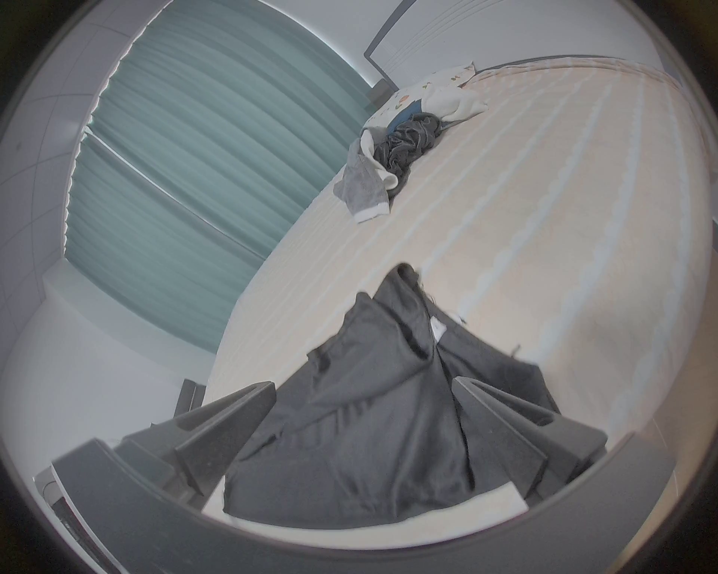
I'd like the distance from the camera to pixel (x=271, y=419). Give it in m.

0.277m.

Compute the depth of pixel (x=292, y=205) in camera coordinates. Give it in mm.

1507mm.

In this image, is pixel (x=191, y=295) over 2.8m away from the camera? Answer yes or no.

No.

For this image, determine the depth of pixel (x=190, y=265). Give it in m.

1.503m.

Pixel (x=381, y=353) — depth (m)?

0.195m.

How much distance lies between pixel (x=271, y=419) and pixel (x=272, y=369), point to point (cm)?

12.3cm.

